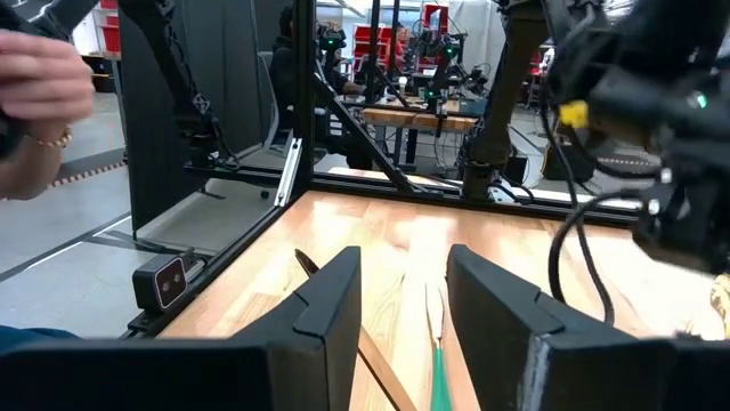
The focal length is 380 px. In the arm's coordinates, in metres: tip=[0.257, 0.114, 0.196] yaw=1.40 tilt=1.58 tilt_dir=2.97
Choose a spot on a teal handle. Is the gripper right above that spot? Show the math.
Teal handle: at (439, 384)
Going straight down, the gripper lands: below the image
Gap right in the image ~ 0.069 m
Gap up in the image ~ 0.165 m
Image right, in the arm's axes = (cos(yaw), sin(yaw)) = (cos(1.40), sin(1.40)) = (0.170, 0.985)
Image up, in the arm's axes = (-sin(yaw), cos(yaw)) = (-0.985, 0.170)
Move = gap right * image right + gap up * image up = 0.069 * (0.170, 0.985) + 0.165 * (-0.985, 0.170) = (-0.151, 0.096) m
Goal = tip + move = (0.257, 0.114) + (-0.151, 0.096) = (0.106, 0.210) m
Distance to move = sqrt((-0.151)**2 + 0.096**2) = 0.179 m
Lined up (within 0.02 m)? 0.179 >= 0.02, so no
